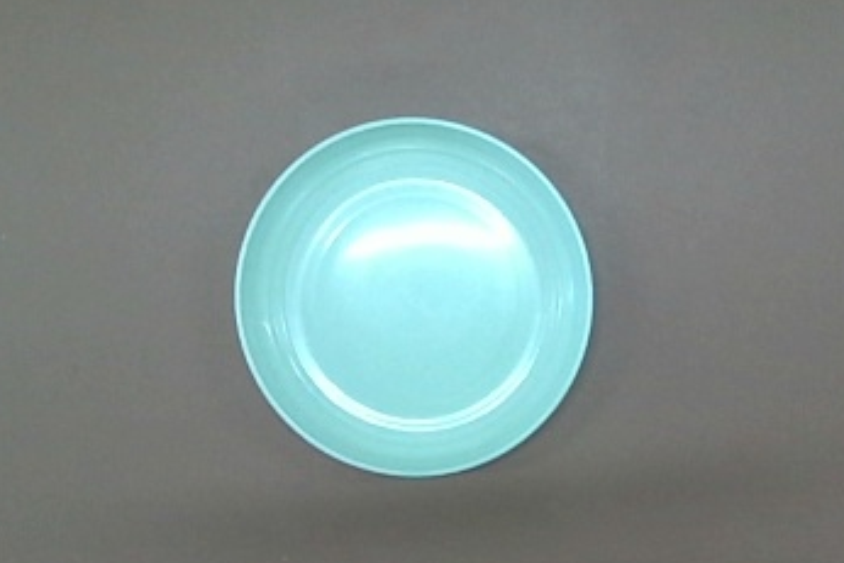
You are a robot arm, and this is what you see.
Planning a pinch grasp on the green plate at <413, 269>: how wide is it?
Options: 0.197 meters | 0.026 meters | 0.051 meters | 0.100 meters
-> 0.197 meters
